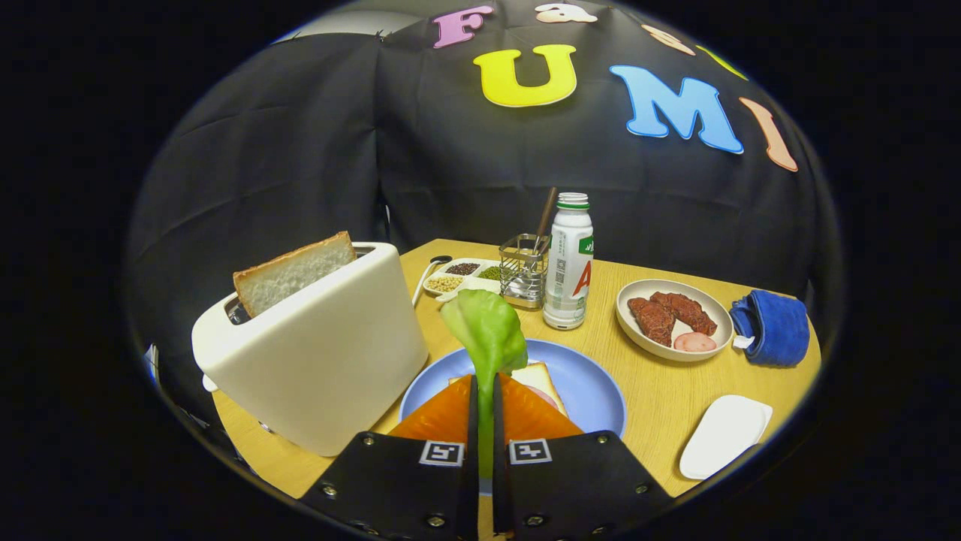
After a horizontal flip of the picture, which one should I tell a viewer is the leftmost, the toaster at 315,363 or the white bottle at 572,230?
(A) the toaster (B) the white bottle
(B) the white bottle
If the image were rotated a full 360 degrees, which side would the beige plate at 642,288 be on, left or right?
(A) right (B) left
(A) right
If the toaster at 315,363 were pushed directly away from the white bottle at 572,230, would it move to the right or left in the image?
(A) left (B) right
(A) left
